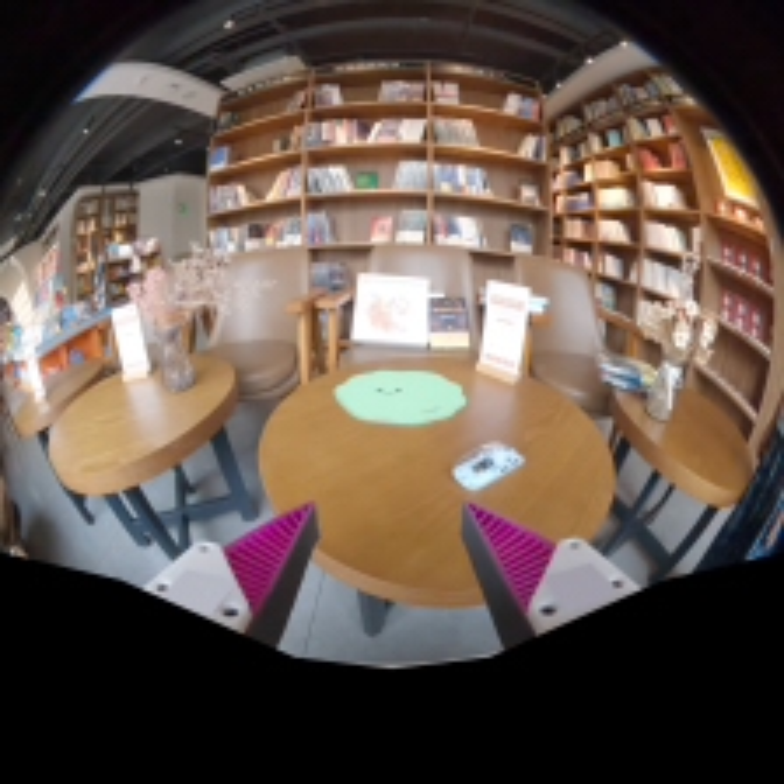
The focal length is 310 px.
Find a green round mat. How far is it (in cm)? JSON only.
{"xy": [400, 397], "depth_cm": 59.7}
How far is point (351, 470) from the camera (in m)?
0.409
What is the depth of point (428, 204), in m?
1.813
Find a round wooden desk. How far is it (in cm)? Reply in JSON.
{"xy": [351, 491], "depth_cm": 37.2}
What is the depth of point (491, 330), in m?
0.680
